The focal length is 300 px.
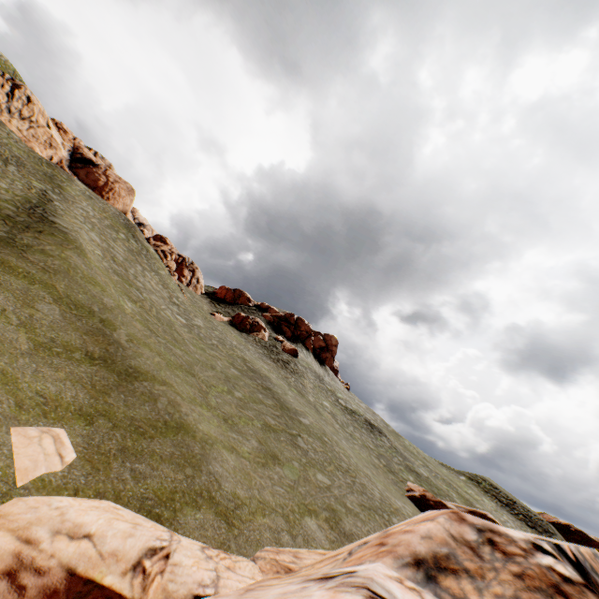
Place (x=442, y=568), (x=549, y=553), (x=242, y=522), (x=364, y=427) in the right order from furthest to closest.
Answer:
(x=364, y=427), (x=242, y=522), (x=549, y=553), (x=442, y=568)

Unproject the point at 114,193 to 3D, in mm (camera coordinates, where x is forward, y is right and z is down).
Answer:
(44938, -27735, -15939)

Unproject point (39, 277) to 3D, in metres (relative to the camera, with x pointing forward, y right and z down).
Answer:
(13.37, -11.59, -0.98)

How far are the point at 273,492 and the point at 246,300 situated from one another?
49.1 m

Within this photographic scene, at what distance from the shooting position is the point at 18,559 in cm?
516

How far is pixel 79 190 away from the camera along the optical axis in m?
35.8

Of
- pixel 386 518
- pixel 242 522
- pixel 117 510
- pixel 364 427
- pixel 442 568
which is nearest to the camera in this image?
pixel 442 568

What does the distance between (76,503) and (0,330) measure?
6305mm

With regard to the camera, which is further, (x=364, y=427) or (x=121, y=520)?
(x=364, y=427)

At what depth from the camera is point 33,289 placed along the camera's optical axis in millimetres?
12469

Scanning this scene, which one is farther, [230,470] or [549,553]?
[230,470]

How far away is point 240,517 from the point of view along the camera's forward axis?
9.96 m

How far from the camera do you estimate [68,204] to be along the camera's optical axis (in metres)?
27.7

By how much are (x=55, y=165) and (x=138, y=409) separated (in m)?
42.8

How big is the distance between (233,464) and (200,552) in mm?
5141

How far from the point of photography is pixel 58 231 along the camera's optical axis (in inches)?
747

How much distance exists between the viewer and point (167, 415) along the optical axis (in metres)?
12.2

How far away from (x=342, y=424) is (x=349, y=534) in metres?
22.2

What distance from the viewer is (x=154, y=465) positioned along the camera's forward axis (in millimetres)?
9516

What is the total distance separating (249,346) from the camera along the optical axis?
40.4 metres

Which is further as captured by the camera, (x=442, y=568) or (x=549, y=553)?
(x=549, y=553)

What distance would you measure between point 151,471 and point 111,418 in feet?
7.75

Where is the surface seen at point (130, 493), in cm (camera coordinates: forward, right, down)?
(816, -461, 529)
